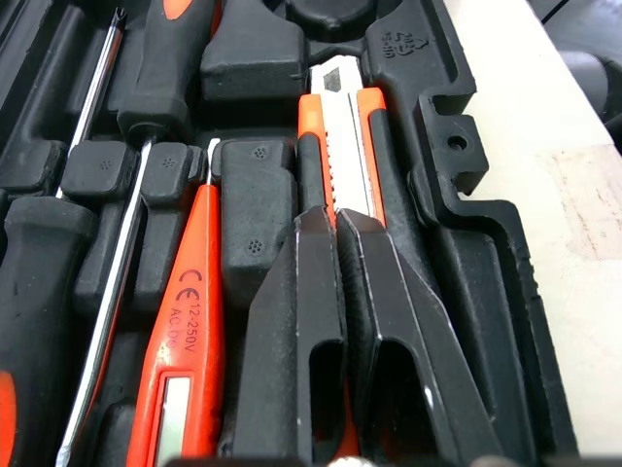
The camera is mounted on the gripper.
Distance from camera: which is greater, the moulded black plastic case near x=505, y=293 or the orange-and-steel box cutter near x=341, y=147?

The orange-and-steel box cutter.

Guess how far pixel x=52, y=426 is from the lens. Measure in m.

0.085 meters.

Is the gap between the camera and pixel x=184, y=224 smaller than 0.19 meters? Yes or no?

Yes.

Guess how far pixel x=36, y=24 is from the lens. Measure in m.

0.139 meters.

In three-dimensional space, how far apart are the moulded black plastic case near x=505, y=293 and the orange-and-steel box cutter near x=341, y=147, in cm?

6.2 centimeters.

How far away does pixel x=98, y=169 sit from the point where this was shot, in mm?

114 millimeters.

